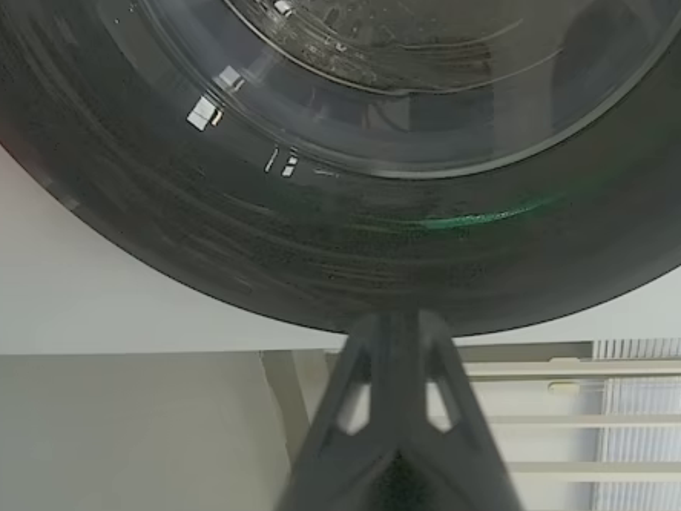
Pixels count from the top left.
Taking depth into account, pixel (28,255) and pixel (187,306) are 10.9 cm apart.
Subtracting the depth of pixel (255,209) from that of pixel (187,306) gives 10.2 cm.
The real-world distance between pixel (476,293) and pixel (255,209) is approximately 13.4 cm.
